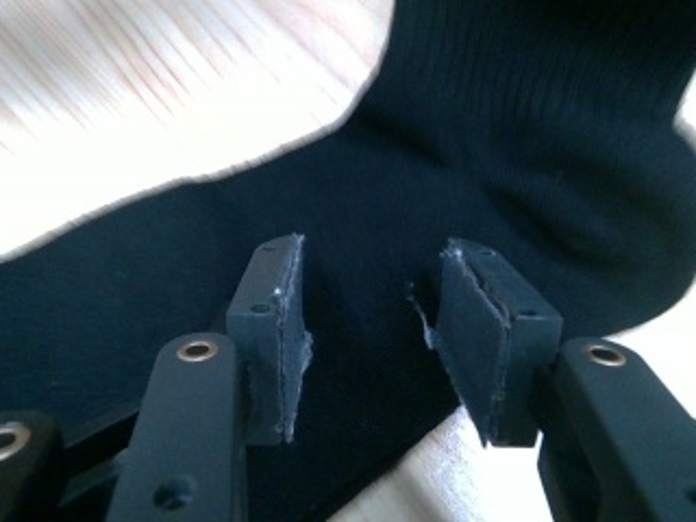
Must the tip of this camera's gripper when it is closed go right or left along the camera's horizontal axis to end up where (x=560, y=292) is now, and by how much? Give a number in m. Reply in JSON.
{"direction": "right", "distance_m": 0.042}

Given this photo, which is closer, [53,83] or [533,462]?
[533,462]

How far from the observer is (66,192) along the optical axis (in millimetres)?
128

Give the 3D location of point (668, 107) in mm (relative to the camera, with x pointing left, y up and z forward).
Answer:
(-91, 44, 136)

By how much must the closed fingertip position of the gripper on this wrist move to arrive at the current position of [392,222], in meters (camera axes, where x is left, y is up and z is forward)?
(-0.005, 0.016, 0.001)

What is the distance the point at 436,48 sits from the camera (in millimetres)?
139

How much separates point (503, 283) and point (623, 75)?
9.1cm

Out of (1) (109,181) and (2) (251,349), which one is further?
(1) (109,181)

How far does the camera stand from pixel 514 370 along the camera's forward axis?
6.8cm

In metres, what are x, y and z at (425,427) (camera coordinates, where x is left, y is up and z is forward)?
(-0.016, -0.034, 0.096)

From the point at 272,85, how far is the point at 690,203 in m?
0.125

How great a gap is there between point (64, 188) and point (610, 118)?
0.152 meters

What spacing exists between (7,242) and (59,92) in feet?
0.180

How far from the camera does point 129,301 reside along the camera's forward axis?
99 mm

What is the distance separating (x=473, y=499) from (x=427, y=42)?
0.401 ft

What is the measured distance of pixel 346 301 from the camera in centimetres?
10.2

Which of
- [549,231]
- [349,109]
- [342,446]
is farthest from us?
[349,109]

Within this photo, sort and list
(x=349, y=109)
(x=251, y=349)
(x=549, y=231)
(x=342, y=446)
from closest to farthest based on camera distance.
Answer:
(x=251, y=349) → (x=342, y=446) → (x=549, y=231) → (x=349, y=109)

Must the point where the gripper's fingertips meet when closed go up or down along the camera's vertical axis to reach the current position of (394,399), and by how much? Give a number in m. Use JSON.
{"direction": "down", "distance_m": 0.021}

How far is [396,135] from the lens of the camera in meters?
0.131

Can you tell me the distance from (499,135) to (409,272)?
0.172ft

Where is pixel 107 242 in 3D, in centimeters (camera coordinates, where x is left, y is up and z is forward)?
(5.4, 0.4, 10.5)

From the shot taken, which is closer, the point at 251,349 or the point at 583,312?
the point at 251,349

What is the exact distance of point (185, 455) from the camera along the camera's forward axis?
0.050 metres

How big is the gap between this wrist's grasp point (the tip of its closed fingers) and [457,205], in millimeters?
30

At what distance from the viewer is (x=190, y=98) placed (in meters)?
0.147

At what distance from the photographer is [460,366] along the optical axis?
0.274 ft
